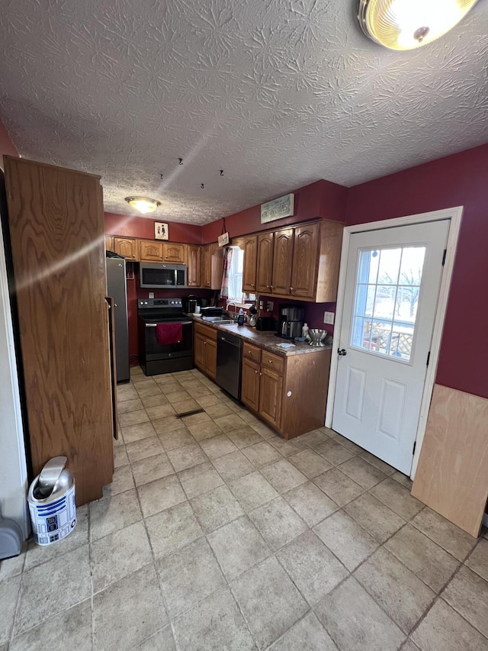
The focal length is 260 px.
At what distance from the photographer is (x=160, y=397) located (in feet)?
11.2

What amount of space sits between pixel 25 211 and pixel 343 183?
2446 millimetres

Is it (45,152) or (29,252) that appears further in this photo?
(45,152)

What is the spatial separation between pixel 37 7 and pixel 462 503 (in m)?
3.29

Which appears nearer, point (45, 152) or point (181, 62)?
point (181, 62)

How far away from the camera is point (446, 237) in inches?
73.6

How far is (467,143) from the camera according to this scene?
169 cm

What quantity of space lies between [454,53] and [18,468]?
112 inches

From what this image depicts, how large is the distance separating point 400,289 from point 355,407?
3.88 ft

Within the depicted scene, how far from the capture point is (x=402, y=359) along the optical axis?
2.18 meters

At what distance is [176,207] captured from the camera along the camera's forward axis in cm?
356

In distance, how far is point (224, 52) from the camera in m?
1.10

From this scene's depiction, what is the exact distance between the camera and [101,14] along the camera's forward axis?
3.15 feet

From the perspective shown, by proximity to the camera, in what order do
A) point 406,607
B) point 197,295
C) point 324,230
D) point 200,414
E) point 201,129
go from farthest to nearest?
point 197,295, point 200,414, point 324,230, point 201,129, point 406,607

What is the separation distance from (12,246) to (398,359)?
2.75m

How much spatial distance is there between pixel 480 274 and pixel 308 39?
5.45 feet

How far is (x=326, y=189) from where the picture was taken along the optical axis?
2.42m

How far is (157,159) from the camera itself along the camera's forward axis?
2.15 metres

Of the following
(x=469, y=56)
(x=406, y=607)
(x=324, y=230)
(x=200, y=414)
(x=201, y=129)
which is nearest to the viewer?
(x=469, y=56)

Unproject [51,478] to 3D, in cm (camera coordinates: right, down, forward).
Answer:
(-113, 89, 155)

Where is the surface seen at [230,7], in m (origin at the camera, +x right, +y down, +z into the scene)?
(-0.05, -1.10, 0.92)

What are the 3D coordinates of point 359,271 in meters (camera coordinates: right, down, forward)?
(1.08, -0.51, 2.46)

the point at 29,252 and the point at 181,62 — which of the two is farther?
the point at 29,252
